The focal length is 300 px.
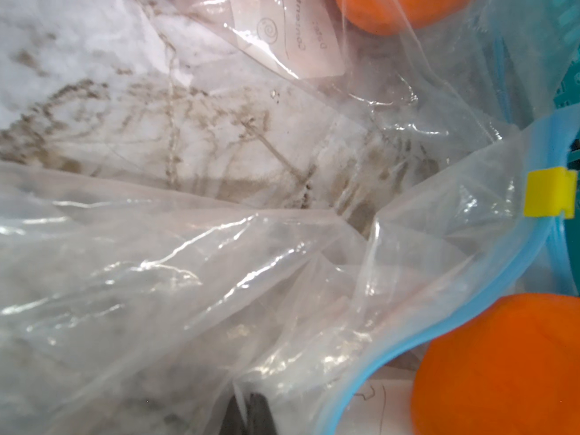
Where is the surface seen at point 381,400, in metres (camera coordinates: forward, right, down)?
(0.116, 0.034, 0.066)

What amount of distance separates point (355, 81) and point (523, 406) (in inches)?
5.00

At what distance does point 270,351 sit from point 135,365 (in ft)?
0.140

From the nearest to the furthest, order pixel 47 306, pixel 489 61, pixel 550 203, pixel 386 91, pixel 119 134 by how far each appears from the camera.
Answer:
1. pixel 47 306
2. pixel 119 134
3. pixel 550 203
4. pixel 386 91
5. pixel 489 61

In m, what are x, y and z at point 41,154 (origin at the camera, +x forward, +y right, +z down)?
(0.080, -0.073, -0.018)

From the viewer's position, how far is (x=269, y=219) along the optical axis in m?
0.110

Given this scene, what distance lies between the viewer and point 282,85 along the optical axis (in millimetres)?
127

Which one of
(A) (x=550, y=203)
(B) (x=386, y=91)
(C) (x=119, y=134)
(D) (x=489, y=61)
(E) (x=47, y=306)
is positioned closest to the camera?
(E) (x=47, y=306)

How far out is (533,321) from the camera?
0.106 metres

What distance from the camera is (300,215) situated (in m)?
0.118

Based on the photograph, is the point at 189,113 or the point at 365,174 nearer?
the point at 189,113

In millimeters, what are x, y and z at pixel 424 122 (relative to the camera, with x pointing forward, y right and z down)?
(164, 66, -44)

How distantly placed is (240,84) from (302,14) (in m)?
0.046

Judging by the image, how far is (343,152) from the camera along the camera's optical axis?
0.136m

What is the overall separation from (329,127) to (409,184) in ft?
0.156

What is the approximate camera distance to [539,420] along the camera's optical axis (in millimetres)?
87

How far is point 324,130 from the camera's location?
13.4 cm

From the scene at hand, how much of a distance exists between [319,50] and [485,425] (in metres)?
0.141

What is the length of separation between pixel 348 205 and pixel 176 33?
0.297ft

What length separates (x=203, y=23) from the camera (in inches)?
4.50

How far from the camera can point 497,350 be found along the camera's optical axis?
103 millimetres

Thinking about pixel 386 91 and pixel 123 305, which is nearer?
pixel 123 305

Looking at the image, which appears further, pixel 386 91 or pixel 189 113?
pixel 386 91
